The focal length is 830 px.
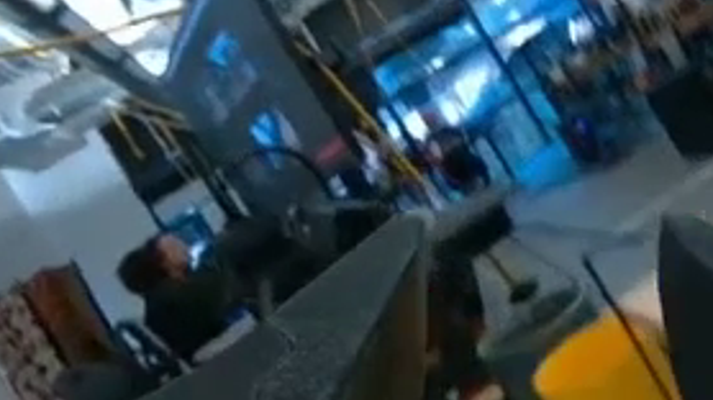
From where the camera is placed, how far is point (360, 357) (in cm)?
7.3

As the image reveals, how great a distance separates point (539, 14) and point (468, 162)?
964mm

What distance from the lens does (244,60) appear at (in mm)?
1268

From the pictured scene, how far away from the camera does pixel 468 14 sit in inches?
186.27

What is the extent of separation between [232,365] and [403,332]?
24 mm

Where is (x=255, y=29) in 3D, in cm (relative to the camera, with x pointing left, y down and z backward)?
(14.3, -24.8, -121.8)

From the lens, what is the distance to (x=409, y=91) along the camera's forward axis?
480.5 cm

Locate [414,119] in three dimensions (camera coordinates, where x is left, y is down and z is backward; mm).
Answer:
(-344, -470, -4818)

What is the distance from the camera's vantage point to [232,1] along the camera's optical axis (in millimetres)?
1254

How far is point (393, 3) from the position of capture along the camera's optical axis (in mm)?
4753

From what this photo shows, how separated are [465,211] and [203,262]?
0.63 metres

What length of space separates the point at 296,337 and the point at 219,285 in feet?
2.04

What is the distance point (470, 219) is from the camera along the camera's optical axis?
1.23 meters

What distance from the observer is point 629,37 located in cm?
463.8

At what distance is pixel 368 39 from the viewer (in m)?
4.79

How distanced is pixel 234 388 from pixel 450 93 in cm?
480.5

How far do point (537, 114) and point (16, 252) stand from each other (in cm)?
280.1

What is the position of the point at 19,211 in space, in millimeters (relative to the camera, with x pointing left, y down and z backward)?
(1590, 38, -4282)
